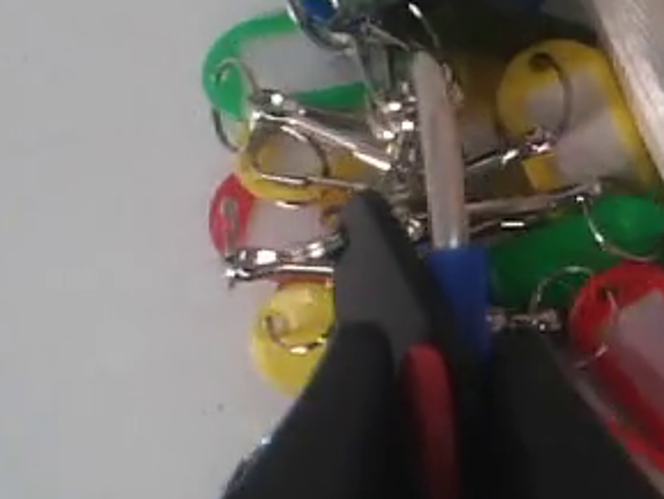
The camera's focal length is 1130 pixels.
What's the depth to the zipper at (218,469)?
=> not visible
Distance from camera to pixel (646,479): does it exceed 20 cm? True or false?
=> false
